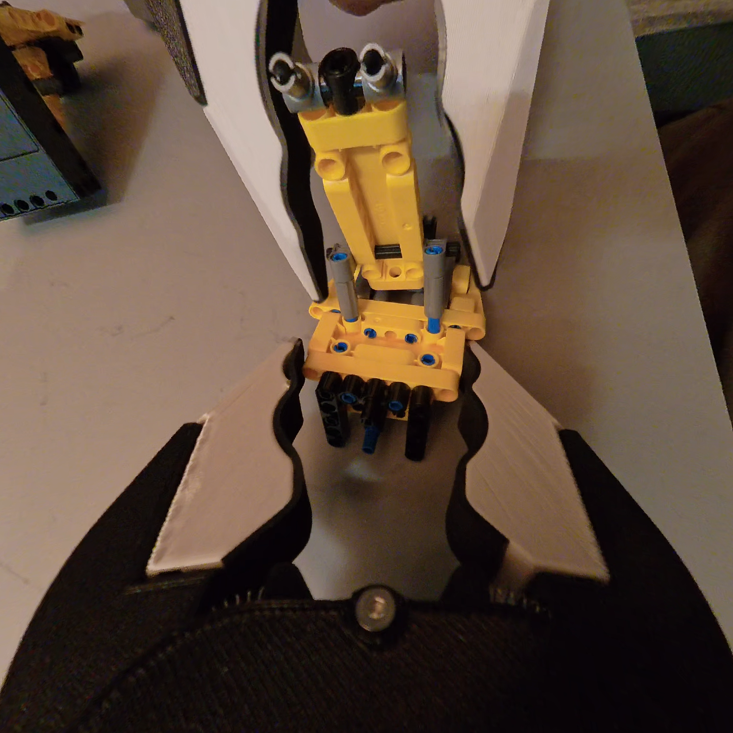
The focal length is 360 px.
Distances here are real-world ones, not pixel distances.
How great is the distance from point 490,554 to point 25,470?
0.203 meters

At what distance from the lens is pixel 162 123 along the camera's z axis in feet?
0.743

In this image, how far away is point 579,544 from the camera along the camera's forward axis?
0.061 metres

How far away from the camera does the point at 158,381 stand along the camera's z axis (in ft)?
0.563

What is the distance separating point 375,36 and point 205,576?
29.1cm

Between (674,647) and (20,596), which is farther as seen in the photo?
(20,596)

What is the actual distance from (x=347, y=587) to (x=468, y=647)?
10.1cm

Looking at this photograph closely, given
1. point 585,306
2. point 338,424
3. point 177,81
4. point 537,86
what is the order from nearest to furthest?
point 338,424 → point 585,306 → point 537,86 → point 177,81

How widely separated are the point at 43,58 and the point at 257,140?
0.685 ft

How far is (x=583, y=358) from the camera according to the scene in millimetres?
149

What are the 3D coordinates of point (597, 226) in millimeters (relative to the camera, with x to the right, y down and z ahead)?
(110, -66, 168)

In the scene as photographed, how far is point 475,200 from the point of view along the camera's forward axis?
98 millimetres

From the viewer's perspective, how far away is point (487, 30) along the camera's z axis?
8.0 cm

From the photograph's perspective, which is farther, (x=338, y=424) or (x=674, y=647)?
(x=338, y=424)

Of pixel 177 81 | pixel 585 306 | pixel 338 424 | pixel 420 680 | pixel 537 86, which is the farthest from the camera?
pixel 177 81

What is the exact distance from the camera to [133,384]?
17.3 centimetres

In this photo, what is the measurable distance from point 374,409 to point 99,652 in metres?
0.084

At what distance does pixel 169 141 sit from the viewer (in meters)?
0.221

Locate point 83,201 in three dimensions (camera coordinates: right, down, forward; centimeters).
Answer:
(-15.8, -9.1, 21.4)

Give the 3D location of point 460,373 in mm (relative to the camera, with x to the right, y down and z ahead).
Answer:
(35, 3, 128)

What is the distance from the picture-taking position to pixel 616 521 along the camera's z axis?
0.213ft

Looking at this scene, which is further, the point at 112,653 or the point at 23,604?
the point at 23,604
